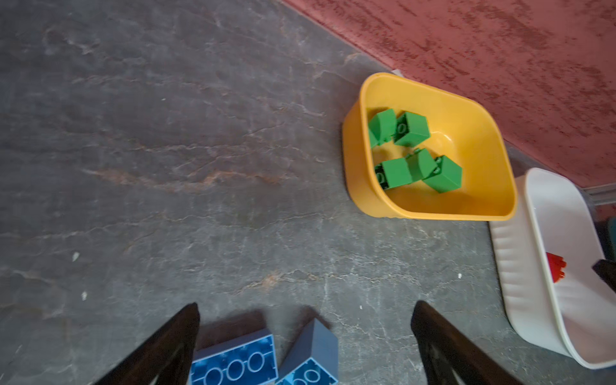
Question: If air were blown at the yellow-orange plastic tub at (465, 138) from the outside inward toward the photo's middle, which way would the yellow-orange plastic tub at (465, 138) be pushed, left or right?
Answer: Left

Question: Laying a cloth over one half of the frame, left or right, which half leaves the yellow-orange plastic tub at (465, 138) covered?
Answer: Right

